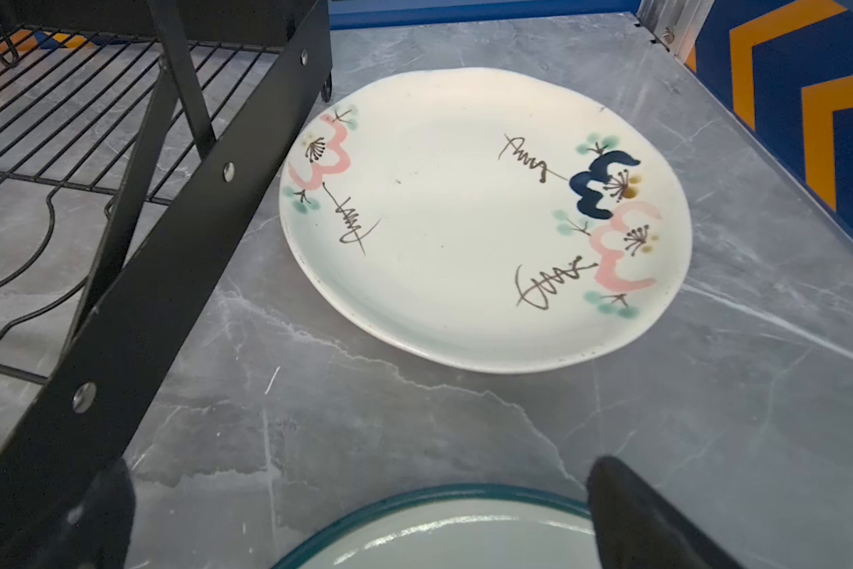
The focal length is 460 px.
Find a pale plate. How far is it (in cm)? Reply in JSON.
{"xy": [486, 212], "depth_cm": 23.8}
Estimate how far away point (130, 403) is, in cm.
16.8
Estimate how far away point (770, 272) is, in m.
0.215
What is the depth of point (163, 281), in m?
0.173
